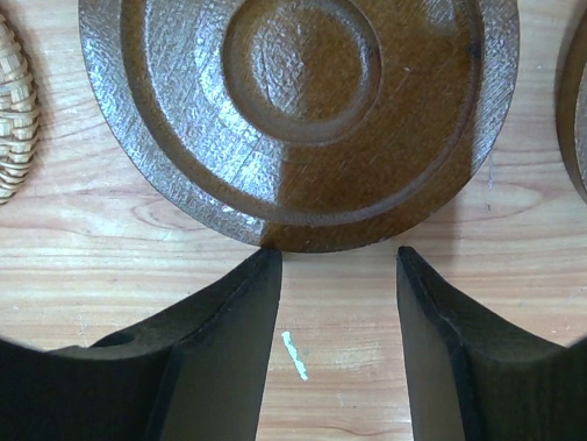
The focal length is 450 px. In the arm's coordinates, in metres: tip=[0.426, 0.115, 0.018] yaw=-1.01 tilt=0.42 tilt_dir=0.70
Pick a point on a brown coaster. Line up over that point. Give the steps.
Brown coaster: at (305, 82)
Where the gripper would land: (338, 254)
Offset right in the image ≈ -0.006 m
Offset up in the image ≈ 0.058 m
Image right, in the arm's axes = (cos(yaw), sin(yaw)) = (cos(-1.01), sin(-1.01)) = (0.532, -0.847)
Image up, in the arm's axes = (-sin(yaw), cos(yaw)) = (0.847, 0.532)
Move = offset right × image right + offset up × image up = -0.006 × (0.532, -0.847) + 0.058 × (0.847, 0.532) = (0.046, 0.036) m
Goal = tip + move = (0.426, 0.115) + (0.046, 0.036) = (0.472, 0.151) m
Distance to move = √(0.046² + 0.036²) = 0.058 m
Lined up already (within 0.02 m)? 0.058 ≥ 0.02, so no
